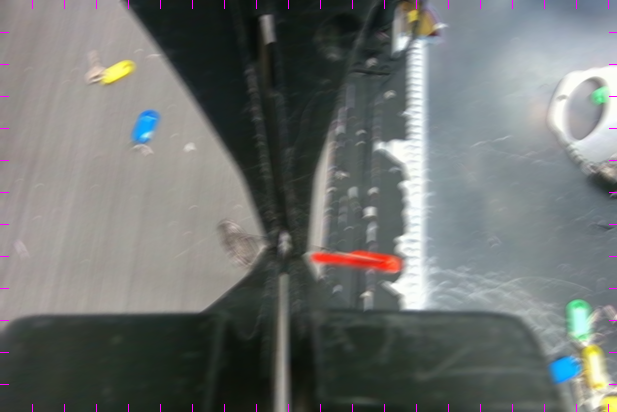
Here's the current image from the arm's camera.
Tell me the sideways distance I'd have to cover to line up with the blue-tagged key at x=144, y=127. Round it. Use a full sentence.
Measured left/right from the fingertips, the blue-tagged key at x=144, y=127 sits 19 centimeters left.
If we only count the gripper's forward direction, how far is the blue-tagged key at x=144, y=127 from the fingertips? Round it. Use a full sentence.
Depth-wise, along the approach, the blue-tagged key at x=144, y=127 lies in front of the fingers by 32 centimeters.
